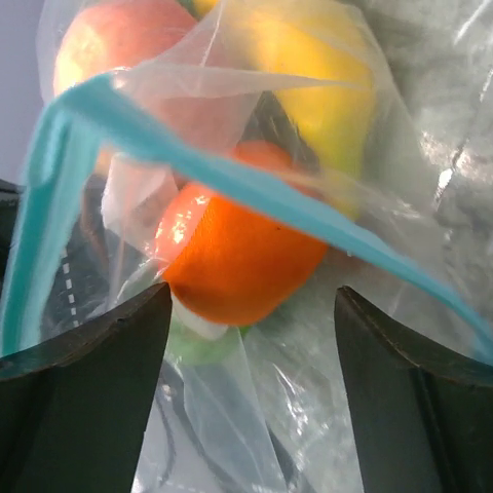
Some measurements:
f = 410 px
Give your best guess for how wide the orange near (234, 262) is. about 2.2 inches
Judging from the image, how far is the yellow banana near (310, 38) from the orange near (234, 262)? about 3.2 inches
